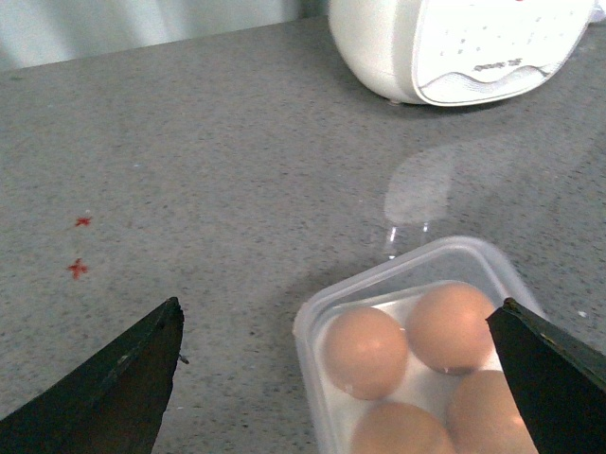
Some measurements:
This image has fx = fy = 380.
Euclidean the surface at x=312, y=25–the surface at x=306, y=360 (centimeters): 44.6
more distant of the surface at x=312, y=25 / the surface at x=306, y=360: surface at x=312, y=25
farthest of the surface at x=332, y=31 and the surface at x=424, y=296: surface at x=332, y=31
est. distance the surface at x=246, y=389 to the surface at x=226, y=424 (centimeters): 2.0
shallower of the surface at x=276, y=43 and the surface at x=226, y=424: surface at x=226, y=424
